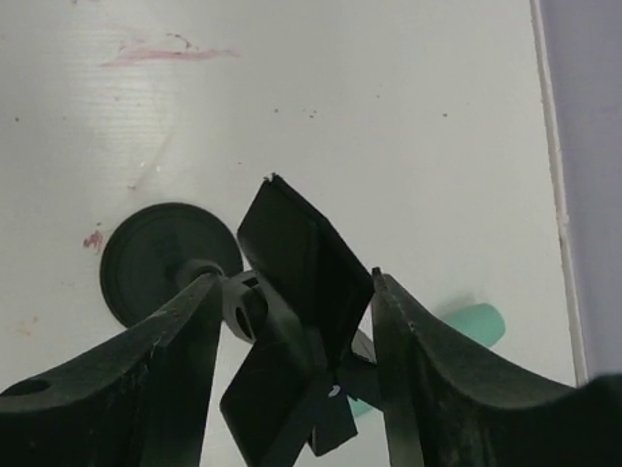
1. Can you tell how far pixel (x=531, y=263) is from the camera?
[A] 0.560 m
[B] 0.336 m
[A]
2. Pixel (x=47, y=260) from the stand clip seen at (x=294, y=260), distance?
[A] 0.307 m
[B] 0.619 m
[A]
3. Tell me the distance from the viewpoint to the stand clip seen at (x=294, y=260).
[A] 0.495 m
[B] 0.275 m
[C] 0.085 m
[D] 0.153 m
[D]
4. Say how far pixel (x=618, y=310) is from pixel (x=201, y=233).
[A] 1.514 m
[B] 0.234 m
[C] 0.436 m
[D] 0.812 m
[C]
5. Tell me how far into the scene pixel (x=201, y=233) sits, measured from the camera.
[A] 0.069 m
[B] 0.431 m
[C] 0.234 m
[D] 0.127 m
[B]
